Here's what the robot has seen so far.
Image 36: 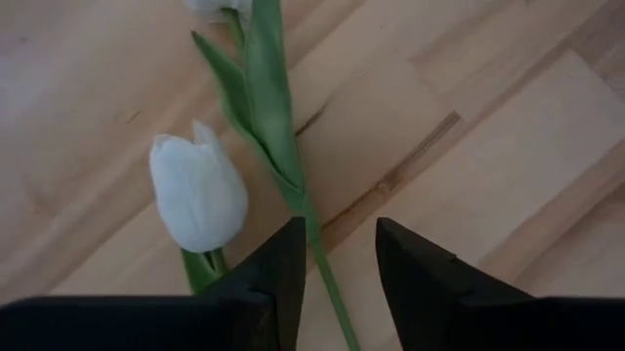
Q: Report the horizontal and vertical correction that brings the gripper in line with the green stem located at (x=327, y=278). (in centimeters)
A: left by 0.5cm; down by 3.0cm
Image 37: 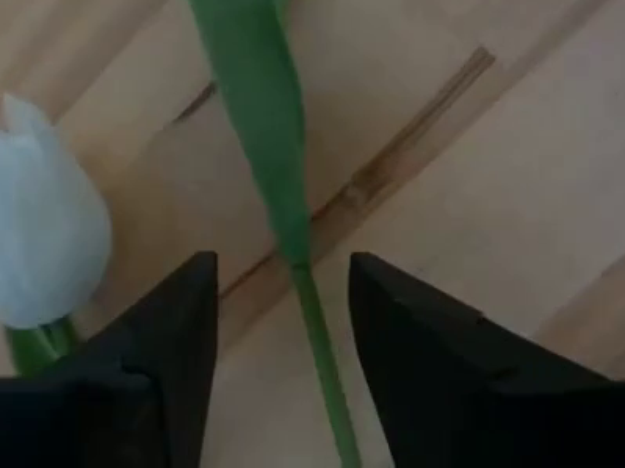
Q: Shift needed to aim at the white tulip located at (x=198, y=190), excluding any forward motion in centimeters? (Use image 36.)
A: left by 5.3cm; up by 1.1cm
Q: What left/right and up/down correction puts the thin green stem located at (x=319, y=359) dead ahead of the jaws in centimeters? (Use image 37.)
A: right by 0.8cm; down by 2.2cm
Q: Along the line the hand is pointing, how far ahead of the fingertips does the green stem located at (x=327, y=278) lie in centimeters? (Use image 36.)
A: 1.5cm
